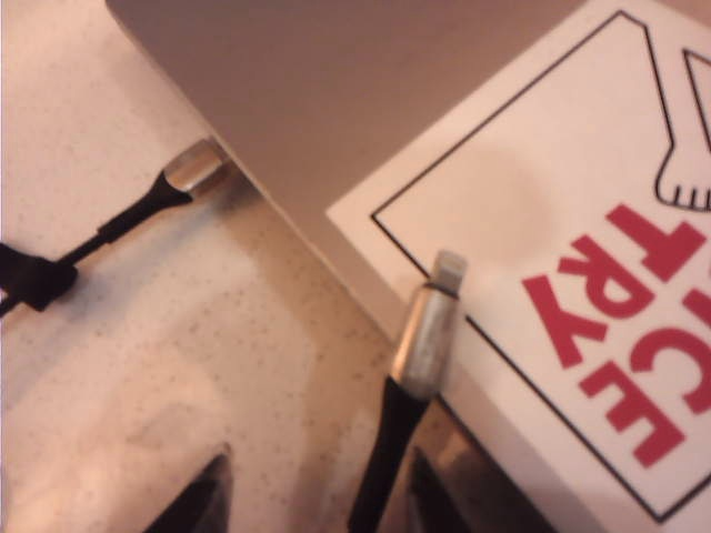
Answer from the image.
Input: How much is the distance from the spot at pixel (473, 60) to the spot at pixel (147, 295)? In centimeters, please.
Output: 10.8 cm
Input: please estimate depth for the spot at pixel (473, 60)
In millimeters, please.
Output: 123 mm
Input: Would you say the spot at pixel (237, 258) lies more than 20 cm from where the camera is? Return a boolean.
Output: false
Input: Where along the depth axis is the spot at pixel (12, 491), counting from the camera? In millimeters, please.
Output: 128 mm
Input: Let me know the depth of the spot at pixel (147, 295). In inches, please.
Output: 5.7 in
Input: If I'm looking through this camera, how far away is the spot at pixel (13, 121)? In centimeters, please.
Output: 19.0 cm
